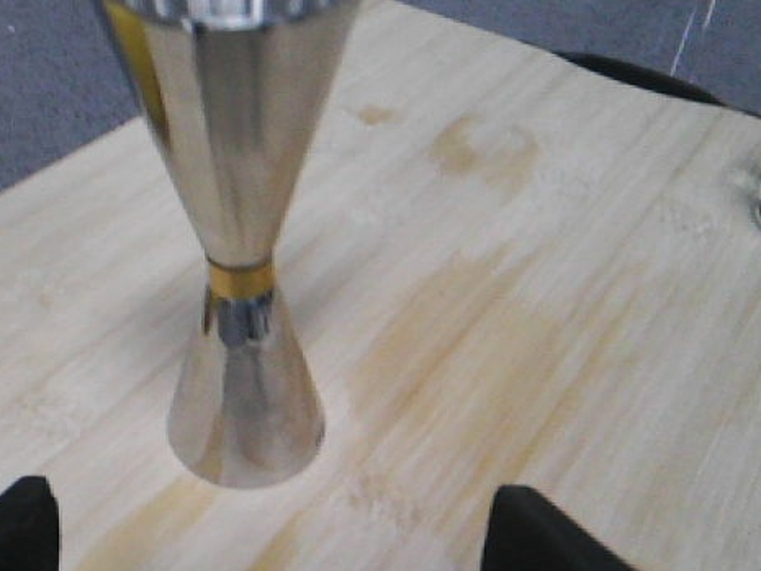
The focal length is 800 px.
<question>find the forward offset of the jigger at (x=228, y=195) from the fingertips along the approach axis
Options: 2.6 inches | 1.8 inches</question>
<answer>1.8 inches</answer>
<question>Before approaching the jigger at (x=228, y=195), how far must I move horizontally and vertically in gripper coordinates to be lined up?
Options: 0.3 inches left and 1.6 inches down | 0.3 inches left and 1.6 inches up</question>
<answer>0.3 inches left and 1.6 inches up</answer>
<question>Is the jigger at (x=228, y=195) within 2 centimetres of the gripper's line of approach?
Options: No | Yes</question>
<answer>No</answer>
